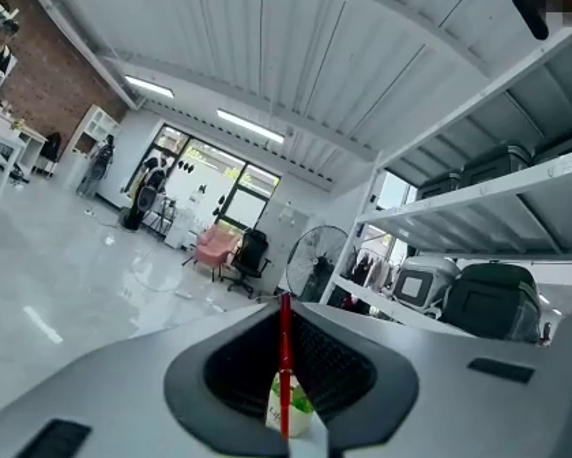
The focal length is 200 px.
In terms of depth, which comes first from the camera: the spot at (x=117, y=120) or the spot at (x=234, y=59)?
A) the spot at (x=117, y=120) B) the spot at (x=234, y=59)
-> B
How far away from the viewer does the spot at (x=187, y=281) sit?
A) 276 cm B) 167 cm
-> A
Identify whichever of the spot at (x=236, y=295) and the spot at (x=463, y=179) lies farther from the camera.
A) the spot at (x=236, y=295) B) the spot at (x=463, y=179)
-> A
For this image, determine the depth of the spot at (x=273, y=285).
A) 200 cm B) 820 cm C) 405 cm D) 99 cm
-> C
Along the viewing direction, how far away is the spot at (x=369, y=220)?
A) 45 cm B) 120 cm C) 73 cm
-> B
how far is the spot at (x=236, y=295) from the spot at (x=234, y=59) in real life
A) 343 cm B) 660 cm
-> A
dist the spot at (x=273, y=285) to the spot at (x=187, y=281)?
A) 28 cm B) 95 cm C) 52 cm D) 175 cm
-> D
